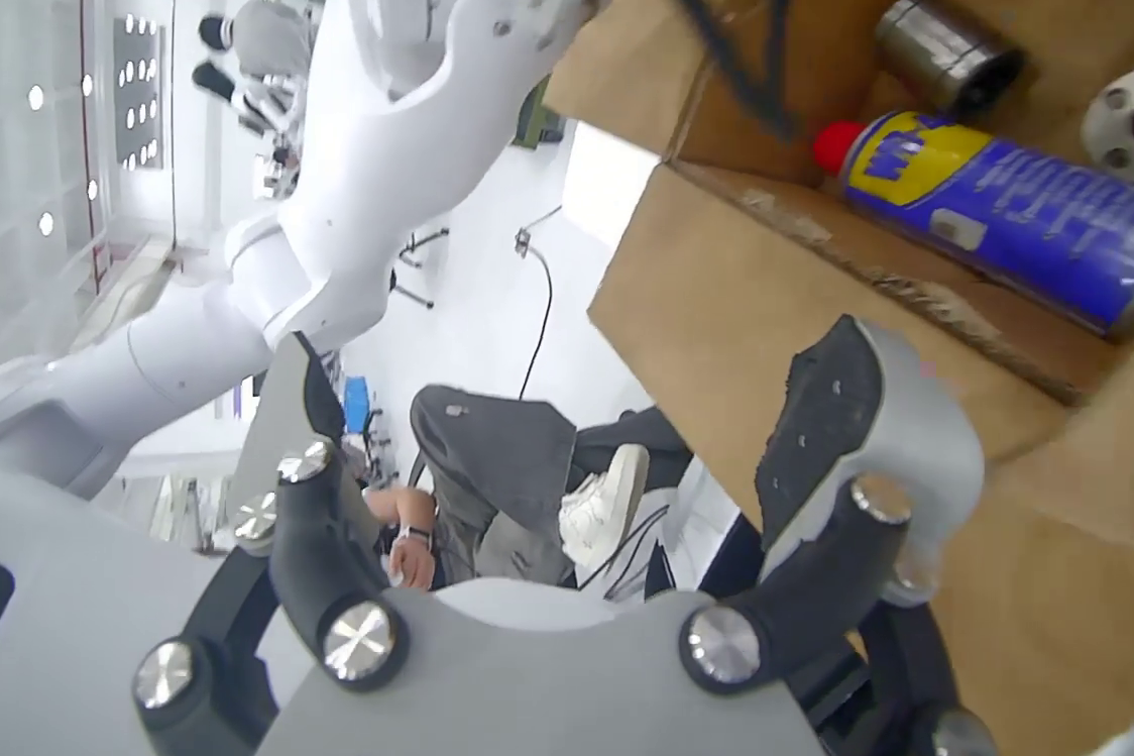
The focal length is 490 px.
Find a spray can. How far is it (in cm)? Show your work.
Position in the image: (1013, 229)
Edge pixels: (980, 271), (1039, 153)
Span in the image = √((1039 - 980)² + (271 - 153)²) = 132 px
True span ≈ 6.2 cm
Distance = focal length × true span / span in the image = 490 × 6.2 / 132 = 23.0 cm
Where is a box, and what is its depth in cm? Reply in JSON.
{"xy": [702, 283], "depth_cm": 26.8}
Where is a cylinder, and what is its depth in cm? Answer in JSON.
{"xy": [948, 47], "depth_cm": 25.6}
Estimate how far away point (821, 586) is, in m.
0.061
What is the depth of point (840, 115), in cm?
32.6
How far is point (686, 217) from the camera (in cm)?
28.4
